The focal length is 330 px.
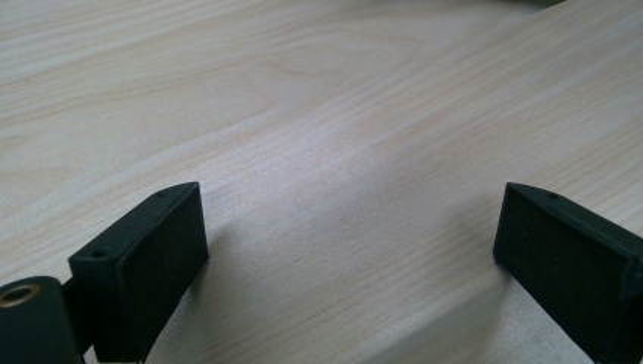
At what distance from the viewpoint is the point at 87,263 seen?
5.3cm
